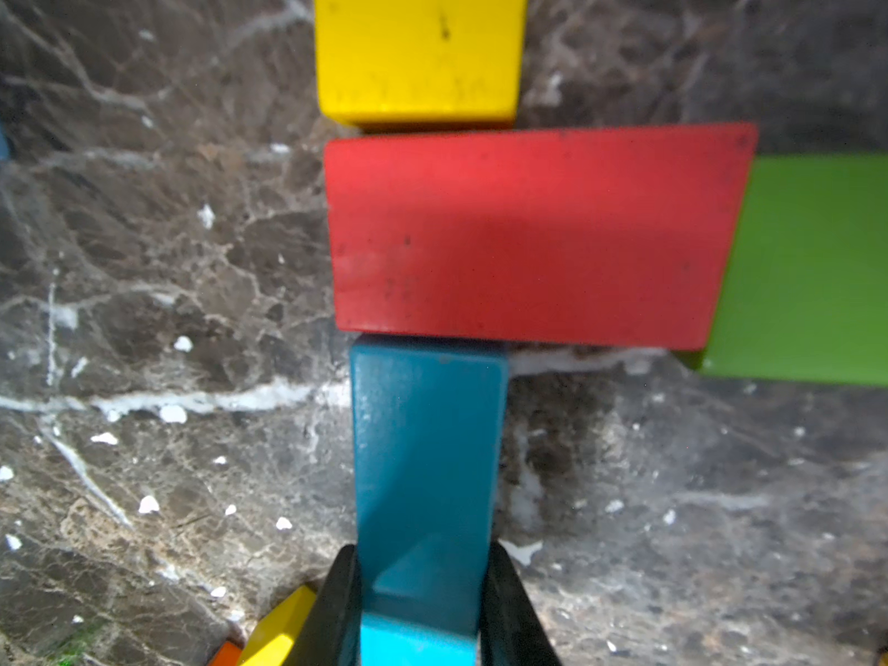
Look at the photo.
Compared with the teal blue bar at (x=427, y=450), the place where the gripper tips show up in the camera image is lower.
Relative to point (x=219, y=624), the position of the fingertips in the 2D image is higher.
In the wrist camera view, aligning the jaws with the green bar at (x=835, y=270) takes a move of 5.7 cm to the right and 7.3 cm up.
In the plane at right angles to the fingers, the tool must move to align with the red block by 1.6 cm to the right and 7.6 cm up.
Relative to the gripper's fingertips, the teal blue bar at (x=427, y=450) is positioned 0.1 cm to the right, 4.1 cm up and 1.0 cm back.
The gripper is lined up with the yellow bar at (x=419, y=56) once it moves 0.0 cm to the left and 9.7 cm up.
